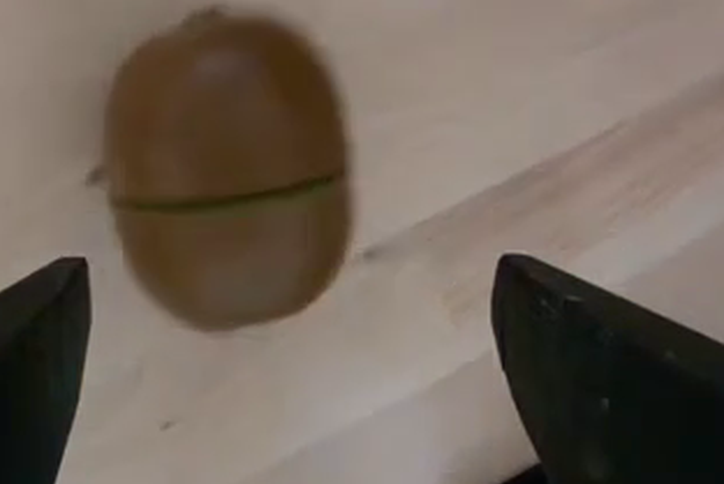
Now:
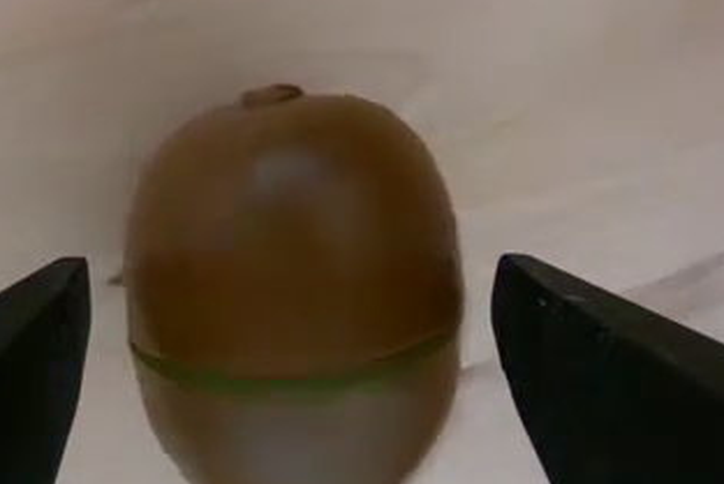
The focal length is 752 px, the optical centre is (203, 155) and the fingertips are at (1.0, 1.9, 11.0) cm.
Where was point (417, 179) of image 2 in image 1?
[317, 66]
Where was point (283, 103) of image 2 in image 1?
[216, 18]
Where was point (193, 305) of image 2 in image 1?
[150, 155]
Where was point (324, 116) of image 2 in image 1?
[246, 25]
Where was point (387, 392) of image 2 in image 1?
[297, 210]
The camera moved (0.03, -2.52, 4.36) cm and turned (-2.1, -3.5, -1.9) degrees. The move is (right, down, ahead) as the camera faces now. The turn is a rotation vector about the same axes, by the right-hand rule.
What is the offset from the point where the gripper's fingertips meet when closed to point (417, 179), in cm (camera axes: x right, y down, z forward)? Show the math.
In image 1: (317, 66)
Lens distortion: small
With the camera's turn undone = (317, 66) rotated by (2.1, 3.5, 1.9) degrees = (369, 41)
Shift in y = 41 - 179 = -138 px
Pixels from centre = 41 - 155 = -114 px
Depth = (focal length · move down - pixels from centre · move ahead) / shift = (752 · (-2.52) - (-114) · 4.36) / (-138) = (-1895.04 - (-497.04)) / (-138) = -1398 / (-138) = 10.1 cm
Right of the camera = (x - centre x) · depth / focal length = (417 - 203) · 10.1 / 752 = 2.9 cm
Down from the camera = (y - centre y) · depth / focal length = (179 - 155) · 10.1 / 752 = 0.3 cm
From the fingertips = (right, down, depth) - fingertips = (2.9, 0.3, 10.1) - (1.0, 1.9, 11.0) = (1.9, -1.6, -0.9) cm
Is that point where the fingertips would close? maybe
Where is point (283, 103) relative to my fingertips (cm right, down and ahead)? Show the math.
In image 1: (216, 18)
Lens distortion: small
With the camera's turn undone = (216, 18) rotated by (2.1, 3.5, 1.9) degrees = (267, -10)
Shift in y = -10 - 103 = -113 px
Pixels from centre = -10 - 155 = -165 px
Depth = (focal length · move down - pixels from centre · move ahead) / shift = (752 · (-2.52) - (-165) · 4.36) / (-113) = (-1895.04 - (-719.4)) / (-113) = -1175.64 / (-113) = 10.4 cm
Right of the camera = (x - centre x) · depth / focal length = (283 - 203) · 10.4 / 752 = 1.1 cm
Down from the camera = (y - centre y) · depth / focal length = (103 - 155) · 10.4 / 752 = -0.7 cm
From the fingertips = (right, down, depth) - fingertips = (1.1, -0.7, 10.4) - (1.0, 1.9, 11.0) = (0.1, -2.6, -0.6) cm
Is that point where the fingertips would close? no
